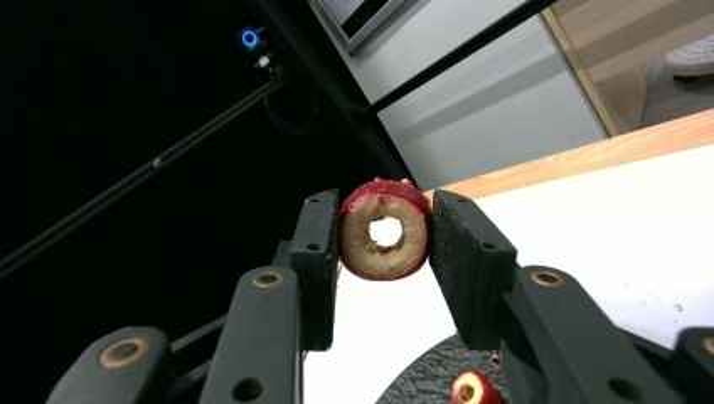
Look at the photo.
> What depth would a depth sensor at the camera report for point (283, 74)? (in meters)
Point (283, 74) sits about 1.41m away.
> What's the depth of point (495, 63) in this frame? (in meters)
It's about 1.34m away.
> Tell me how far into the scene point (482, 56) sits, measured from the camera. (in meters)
1.36m.
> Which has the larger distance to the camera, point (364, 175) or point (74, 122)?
Point (364, 175), I'd say.
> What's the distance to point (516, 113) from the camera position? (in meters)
1.41m or so.
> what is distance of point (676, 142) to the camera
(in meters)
0.32m, roughly.
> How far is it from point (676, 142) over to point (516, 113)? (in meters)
I'd say 1.17m.
